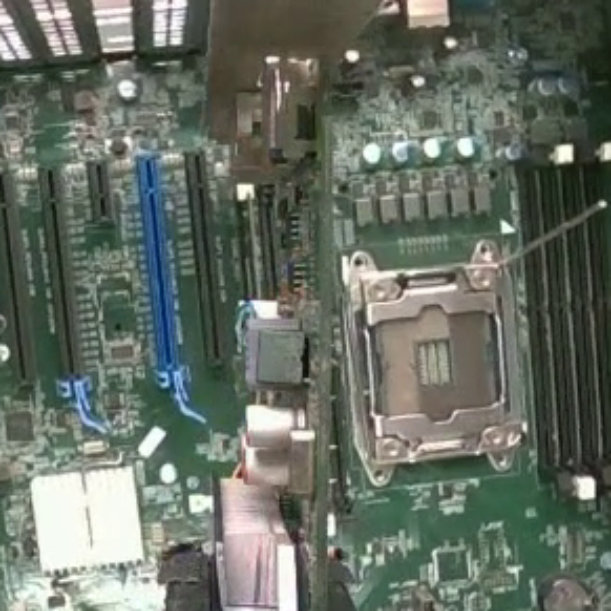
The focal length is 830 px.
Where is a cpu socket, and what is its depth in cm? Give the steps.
Position in the image: (433, 347)
Edges: (426, 270), (442, 458)
Size in pixels = sqrt((442 - 426)**2 + (458 - 270)**2) = 189 px
Real size ~ 8.2 cm
Distance = focal length * real size / size in pixels = 830 * 8.2 / 189 = 36.0 cm
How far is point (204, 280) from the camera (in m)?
0.347
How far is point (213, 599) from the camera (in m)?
0.125
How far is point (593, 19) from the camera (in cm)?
35.6
